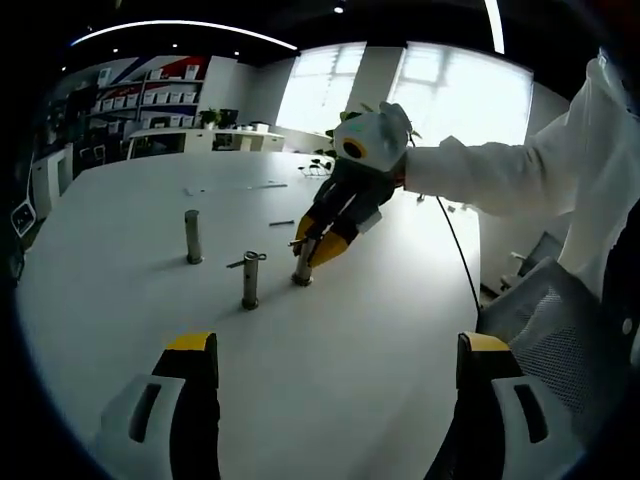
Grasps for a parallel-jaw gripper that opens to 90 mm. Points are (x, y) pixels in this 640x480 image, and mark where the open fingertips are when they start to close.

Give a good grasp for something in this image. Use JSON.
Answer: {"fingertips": [[221, 273], [276, 288]]}

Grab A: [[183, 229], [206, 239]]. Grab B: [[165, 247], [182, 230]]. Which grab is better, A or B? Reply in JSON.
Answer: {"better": "A", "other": "slips"}

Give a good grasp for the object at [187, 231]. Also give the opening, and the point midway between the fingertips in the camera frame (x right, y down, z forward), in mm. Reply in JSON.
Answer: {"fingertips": [[178, 237], [208, 234]], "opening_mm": 41, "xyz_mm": [-171, -10, 218]}

